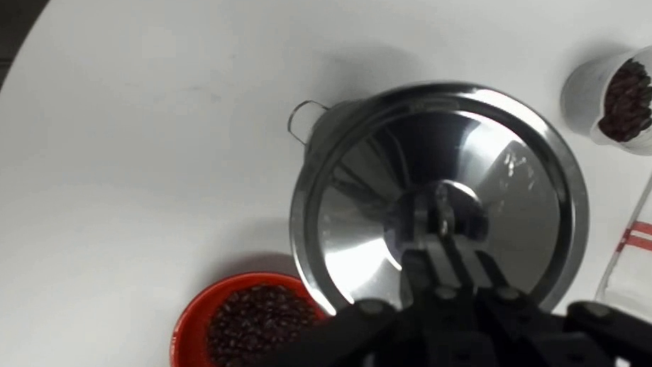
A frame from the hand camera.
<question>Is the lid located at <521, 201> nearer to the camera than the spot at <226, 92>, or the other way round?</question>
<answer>lid located at <521, 201></answer>
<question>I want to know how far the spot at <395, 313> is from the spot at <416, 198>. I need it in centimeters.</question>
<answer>6.8</answer>
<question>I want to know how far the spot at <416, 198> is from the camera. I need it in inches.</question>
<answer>7.1</answer>
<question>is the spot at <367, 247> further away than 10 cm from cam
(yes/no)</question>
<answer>yes</answer>
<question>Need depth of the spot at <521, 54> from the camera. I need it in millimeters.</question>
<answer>475</answer>
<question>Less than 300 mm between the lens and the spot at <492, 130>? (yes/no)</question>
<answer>yes</answer>
